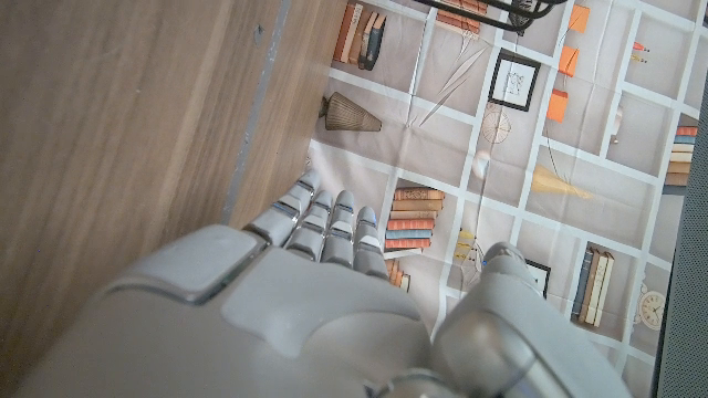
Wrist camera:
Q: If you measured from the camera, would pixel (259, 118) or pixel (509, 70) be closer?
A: Pixel (259, 118)
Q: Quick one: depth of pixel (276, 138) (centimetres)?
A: ~31.0 cm
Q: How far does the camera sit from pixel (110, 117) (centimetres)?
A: ~10.6 cm
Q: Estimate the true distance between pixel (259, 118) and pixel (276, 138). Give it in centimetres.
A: ~6.1 cm
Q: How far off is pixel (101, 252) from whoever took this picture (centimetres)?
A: ~11.7 cm
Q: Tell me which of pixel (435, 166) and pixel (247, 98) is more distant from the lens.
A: Pixel (435, 166)
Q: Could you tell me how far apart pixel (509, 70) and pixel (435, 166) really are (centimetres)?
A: ~26.3 cm
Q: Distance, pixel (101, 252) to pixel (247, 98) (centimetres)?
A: ~14.8 cm
